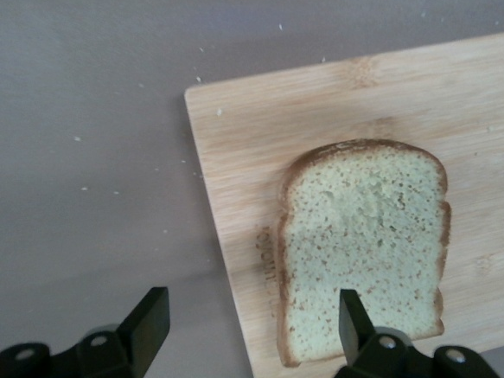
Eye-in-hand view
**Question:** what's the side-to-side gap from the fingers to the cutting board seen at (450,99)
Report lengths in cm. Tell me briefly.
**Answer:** Around 11.6 cm right.

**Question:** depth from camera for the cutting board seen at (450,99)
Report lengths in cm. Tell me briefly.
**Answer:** It's 20.2 cm away.

